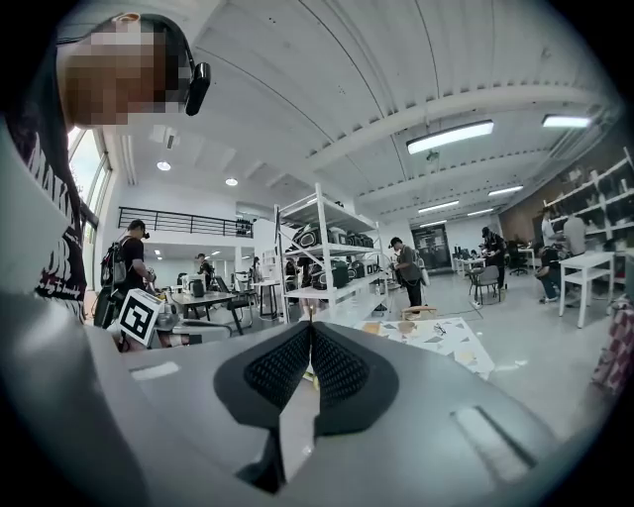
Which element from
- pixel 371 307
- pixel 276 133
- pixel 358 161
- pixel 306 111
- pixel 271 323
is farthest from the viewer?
pixel 271 323

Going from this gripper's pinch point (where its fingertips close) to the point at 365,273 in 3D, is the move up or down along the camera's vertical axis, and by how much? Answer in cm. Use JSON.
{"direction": "down", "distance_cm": 31.4}

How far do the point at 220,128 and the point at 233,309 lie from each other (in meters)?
2.02

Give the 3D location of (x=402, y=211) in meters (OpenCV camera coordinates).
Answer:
(3.031, -1.310, 4.665)

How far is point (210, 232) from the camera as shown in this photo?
5.82m

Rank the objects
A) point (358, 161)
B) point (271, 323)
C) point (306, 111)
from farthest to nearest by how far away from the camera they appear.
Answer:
1. point (271, 323)
2. point (358, 161)
3. point (306, 111)

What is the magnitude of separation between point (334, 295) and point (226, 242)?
6673mm

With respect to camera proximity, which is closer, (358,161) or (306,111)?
(306,111)

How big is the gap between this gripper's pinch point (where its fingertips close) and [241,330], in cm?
191.0

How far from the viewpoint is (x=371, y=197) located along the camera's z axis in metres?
3.42

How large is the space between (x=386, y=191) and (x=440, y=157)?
1364 millimetres

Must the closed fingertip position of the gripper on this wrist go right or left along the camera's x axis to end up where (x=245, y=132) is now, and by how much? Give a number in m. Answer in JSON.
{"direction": "left", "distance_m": 0.782}

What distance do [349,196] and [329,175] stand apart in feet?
2.42

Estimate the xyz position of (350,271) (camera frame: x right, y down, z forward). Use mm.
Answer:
(482, 312, 2012)

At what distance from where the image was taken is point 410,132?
4.982 feet

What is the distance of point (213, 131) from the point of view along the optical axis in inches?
44.80

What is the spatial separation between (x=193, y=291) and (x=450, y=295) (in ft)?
16.55

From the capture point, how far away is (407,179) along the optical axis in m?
2.82

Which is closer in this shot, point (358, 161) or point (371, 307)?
point (371, 307)

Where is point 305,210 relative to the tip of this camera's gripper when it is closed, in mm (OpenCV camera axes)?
(-89, -442, 1361)

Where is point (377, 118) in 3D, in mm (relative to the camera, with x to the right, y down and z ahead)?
(745, -1556, 1358)

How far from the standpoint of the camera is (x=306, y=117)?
1.34 meters

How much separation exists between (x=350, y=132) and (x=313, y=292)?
1971mm

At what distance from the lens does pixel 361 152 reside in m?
2.02

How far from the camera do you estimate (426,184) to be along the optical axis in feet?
8.71

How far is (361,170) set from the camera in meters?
2.50

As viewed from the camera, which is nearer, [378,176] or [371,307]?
[371,307]
